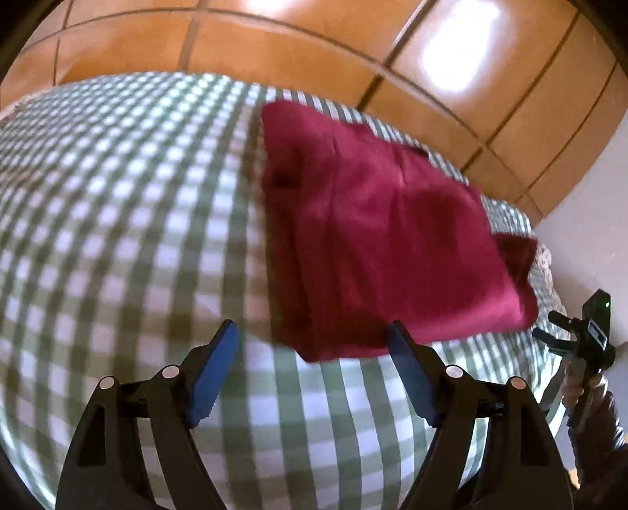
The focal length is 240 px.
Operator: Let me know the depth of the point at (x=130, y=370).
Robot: 9.5 centimetres.
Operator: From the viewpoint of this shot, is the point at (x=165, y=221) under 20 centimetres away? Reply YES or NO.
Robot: YES
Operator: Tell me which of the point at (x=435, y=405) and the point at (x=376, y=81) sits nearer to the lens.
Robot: Going with the point at (x=435, y=405).
